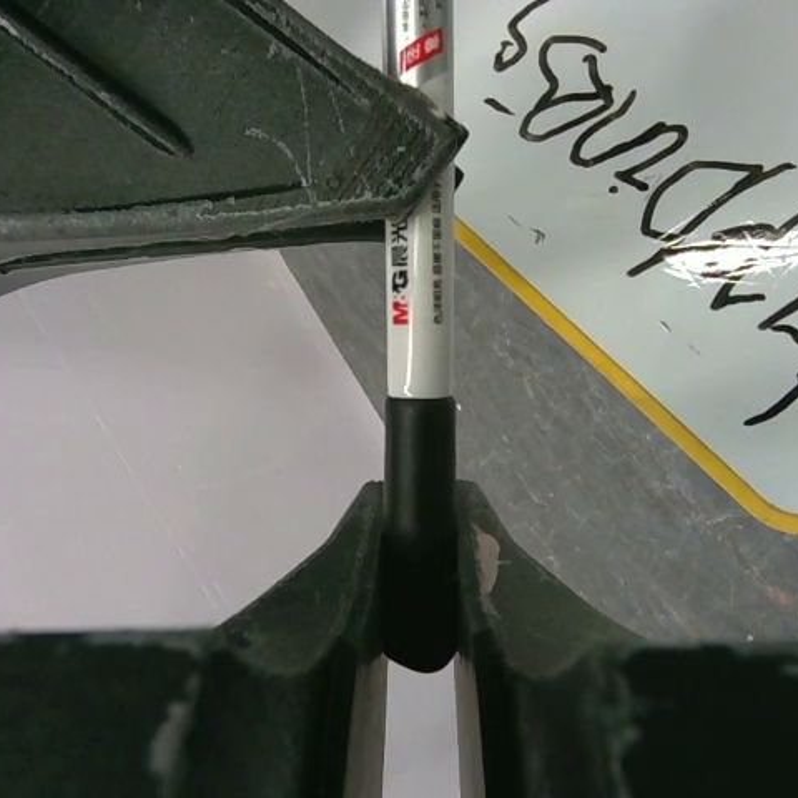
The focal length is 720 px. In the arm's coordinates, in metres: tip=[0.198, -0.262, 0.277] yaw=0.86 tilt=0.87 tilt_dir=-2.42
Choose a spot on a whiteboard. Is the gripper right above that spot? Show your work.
Whiteboard: pixel (790, 198)
Where the gripper would land: (776, 251)
Offset right in the image ≈ -0.006 m
Offset up in the image ≈ 0.012 m
Image right, in the arm's axes = (cos(yaw), sin(yaw)) = (cos(0.86), sin(0.86)) = (0.652, 0.758)
Image up, in the arm's axes = (-sin(yaw), cos(yaw)) = (-0.758, 0.652)
Move = offset right × image right + offset up × image up = -0.006 × (0.652, 0.758) + 0.012 × (-0.758, 0.652) = (-0.013, 0.003) m
Target = tip + move = (0.198, -0.262) + (-0.013, 0.003) = (0.185, -0.259) m
Length of the move = √((-0.013)² + 0.003²) = 0.013 m
Lined up (within 0.02 m)? 0.013 < 0.02, so yes
